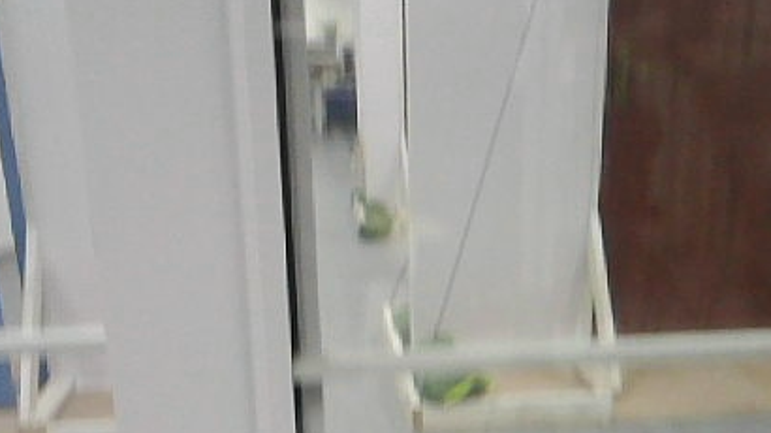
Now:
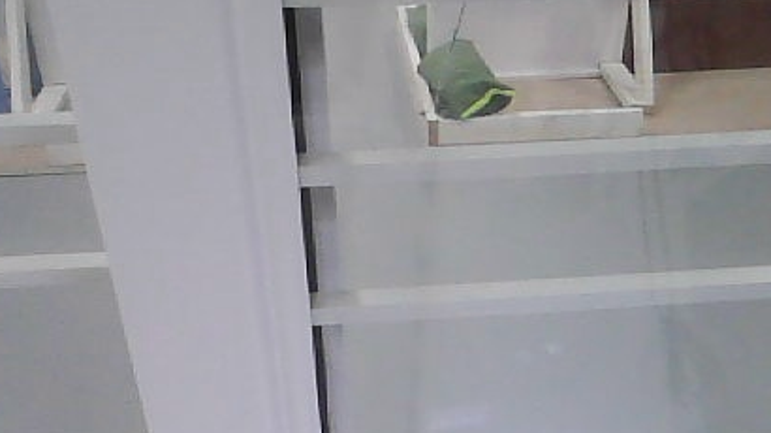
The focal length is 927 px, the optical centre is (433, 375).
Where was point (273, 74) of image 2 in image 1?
[287, 426]
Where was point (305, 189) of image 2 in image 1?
out of view
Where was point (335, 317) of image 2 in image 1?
out of view
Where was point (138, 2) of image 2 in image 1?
[185, 378]
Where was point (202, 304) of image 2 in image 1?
out of view
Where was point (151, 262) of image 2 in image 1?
out of view
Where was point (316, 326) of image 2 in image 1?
out of view
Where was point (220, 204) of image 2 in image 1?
out of view
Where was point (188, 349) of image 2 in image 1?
out of view
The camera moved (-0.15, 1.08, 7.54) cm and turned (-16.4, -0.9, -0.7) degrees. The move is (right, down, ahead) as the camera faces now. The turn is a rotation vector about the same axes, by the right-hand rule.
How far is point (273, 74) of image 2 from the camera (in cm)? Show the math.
In image 1: (287, 426)
Lens distortion: small
Corrected for the turn = (287, 426) rotated by (16.4, 0.9, 0.7) degrees = (299, 155)
Shift in y = 155 - 74 = 81 px
Pixels from centre = 155 - 375 = -220 px
Depth = (focal length * move down - pixels from centre * move ahead) / shift = (927 * 1.08 - (-220) * 7.54) / 81 = (1001.16 - (-1658.8)) / 81 = 2659.96 / 81 = 32.8 cm
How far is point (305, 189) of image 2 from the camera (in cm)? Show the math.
In image 1: out of view, so can't triangulate
Estimated depth ≈ 37.7 cm
